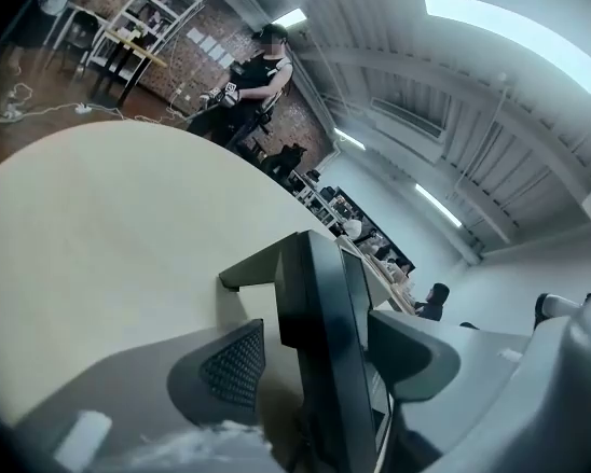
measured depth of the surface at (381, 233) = 412 centimeters
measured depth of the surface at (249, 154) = 211 centimeters
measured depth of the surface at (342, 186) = 488 centimeters
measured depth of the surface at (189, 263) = 14 centimeters
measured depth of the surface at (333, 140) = 487 centimeters
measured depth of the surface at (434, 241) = 331 centimeters
